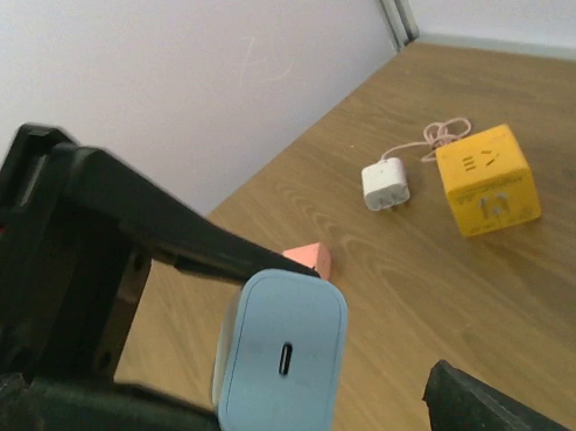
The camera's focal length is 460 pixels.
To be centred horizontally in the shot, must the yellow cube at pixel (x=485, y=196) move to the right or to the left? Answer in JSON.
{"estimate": "left"}

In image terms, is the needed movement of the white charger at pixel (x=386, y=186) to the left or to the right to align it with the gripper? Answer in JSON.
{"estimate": "left"}

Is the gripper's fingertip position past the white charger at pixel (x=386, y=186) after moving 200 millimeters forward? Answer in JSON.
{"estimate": false}

